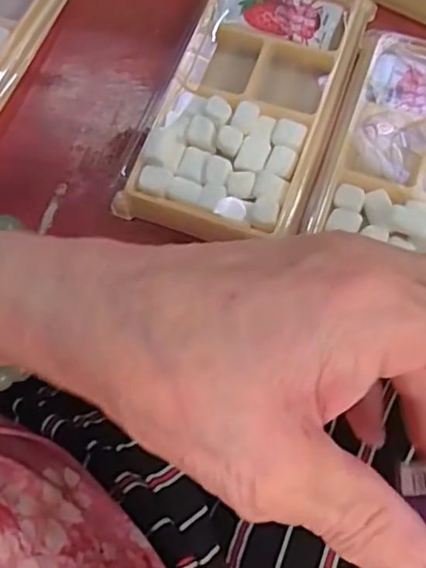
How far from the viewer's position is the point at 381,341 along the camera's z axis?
14.1cm

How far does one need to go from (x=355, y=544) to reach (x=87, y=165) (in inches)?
7.34

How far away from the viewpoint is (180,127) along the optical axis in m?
0.25

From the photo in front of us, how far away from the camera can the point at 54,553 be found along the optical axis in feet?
0.92

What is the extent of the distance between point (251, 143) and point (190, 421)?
14.3 cm

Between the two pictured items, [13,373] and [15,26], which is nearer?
[13,373]

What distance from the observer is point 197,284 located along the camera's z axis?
0.15m

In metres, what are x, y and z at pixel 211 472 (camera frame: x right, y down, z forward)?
(0.000, 0.043, 0.146)

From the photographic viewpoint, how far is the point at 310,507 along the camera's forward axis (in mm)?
150

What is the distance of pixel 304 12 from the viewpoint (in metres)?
0.26

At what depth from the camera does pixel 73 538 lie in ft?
0.94

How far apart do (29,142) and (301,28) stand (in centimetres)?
14.0

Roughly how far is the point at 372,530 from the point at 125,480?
205 mm

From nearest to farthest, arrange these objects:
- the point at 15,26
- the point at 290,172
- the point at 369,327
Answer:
the point at 369,327
the point at 290,172
the point at 15,26

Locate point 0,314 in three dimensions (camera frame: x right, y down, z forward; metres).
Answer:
(-0.055, 0.007, 0.158)

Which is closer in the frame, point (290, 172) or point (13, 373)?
point (13, 373)

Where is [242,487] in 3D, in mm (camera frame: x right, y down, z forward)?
(7, 46, 144)

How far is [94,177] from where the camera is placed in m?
0.26

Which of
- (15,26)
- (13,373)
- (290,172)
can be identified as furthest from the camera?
(15,26)

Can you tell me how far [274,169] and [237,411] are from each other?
0.13 m

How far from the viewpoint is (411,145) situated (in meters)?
0.24

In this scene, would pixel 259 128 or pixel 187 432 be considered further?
pixel 259 128

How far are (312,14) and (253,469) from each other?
0.682 feet
